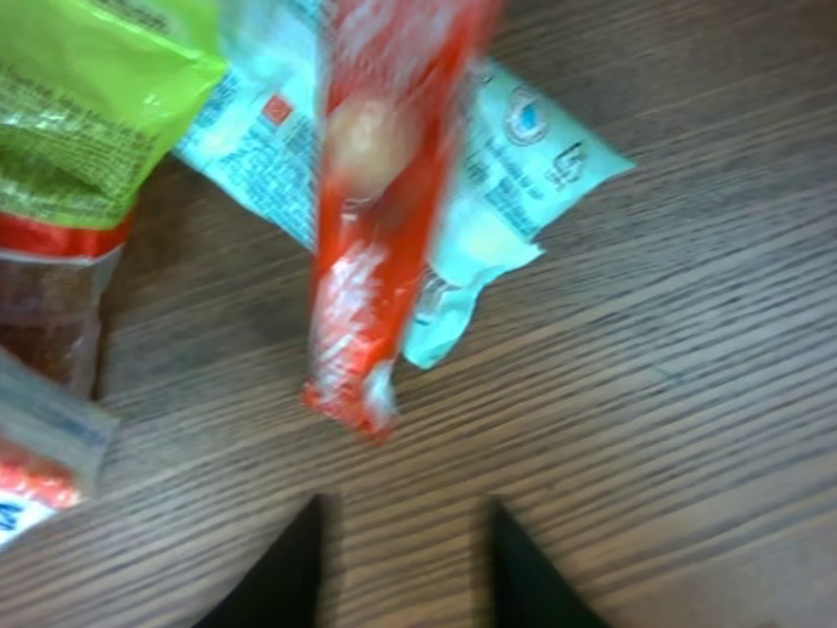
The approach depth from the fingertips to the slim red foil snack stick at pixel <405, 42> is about 1.0 inches.
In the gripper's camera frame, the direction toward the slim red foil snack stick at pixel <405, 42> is up.
